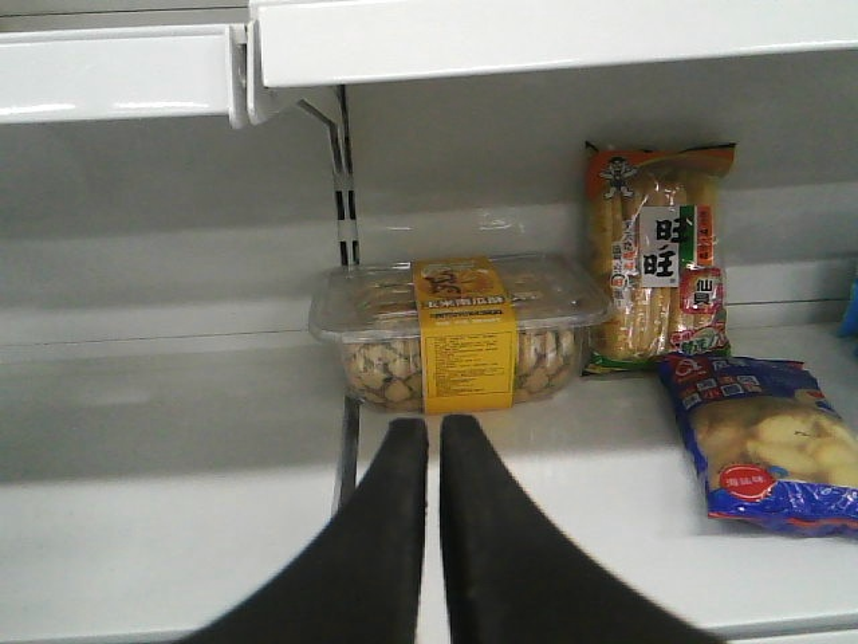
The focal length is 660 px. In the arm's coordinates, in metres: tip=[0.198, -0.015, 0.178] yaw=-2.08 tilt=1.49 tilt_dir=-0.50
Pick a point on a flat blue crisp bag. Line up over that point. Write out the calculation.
Flat blue crisp bag: pixel (770, 442)
Where the gripper would land: below the picture
Gap right in the picture ~ 0.212 m
Gap up in the picture ~ 0.251 m
Picture right, in the arm's axes = (cos(yaw), sin(yaw)) = (cos(-2.08), sin(-2.08)) = (-0.487, -0.873)
Picture up, in the arm's axes = (-sin(yaw), cos(yaw)) = (0.873, -0.487)
Move = gap right * picture right + gap up * picture up = 0.212 * (-0.487, -0.873) + 0.251 * (0.873, -0.487) = (0.116, -0.307) m
Target = tip + move = (0.198, -0.015) + (0.116, -0.307) = (0.314, -0.322) m
Distance to move = sqrt(0.116**2 + (-0.307)**2) = 0.328 m
Lined up already (within 0.02 m)? 0.328 >= 0.02, so no
